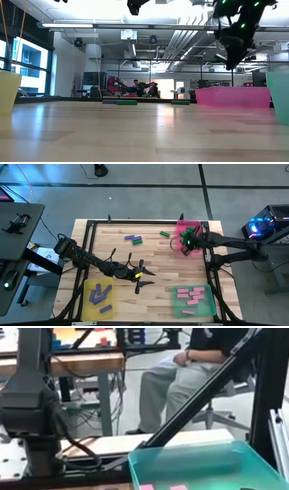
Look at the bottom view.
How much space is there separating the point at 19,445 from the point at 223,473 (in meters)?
0.380

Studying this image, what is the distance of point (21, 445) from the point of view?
25.32 inches

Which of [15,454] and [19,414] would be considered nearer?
[19,414]

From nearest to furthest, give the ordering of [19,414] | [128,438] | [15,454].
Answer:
[19,414] → [15,454] → [128,438]

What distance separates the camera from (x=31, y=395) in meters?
0.478

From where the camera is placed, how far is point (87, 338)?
6.308 ft

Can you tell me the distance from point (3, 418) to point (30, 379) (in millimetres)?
68

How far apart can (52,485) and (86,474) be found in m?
0.057

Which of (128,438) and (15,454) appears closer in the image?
(15,454)

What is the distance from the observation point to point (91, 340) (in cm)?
186.6

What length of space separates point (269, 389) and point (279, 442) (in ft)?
0.286

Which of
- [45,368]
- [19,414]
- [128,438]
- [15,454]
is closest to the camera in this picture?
[19,414]

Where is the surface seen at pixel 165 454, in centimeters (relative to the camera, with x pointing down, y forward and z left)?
(7.5, 54.2, -3.4)

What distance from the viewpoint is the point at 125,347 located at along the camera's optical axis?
1.753m

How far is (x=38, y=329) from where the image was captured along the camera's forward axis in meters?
0.508

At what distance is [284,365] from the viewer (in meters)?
0.519

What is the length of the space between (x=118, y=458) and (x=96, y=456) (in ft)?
0.128

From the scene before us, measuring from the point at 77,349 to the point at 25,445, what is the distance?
1233 millimetres

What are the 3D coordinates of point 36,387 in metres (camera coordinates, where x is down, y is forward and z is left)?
(-0.030, 0.486, 0.153)

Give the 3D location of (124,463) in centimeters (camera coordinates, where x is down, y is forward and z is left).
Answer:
(9.4, 56.4, 3.3)

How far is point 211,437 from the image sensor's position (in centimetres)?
66.7

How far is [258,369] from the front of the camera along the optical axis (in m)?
0.539
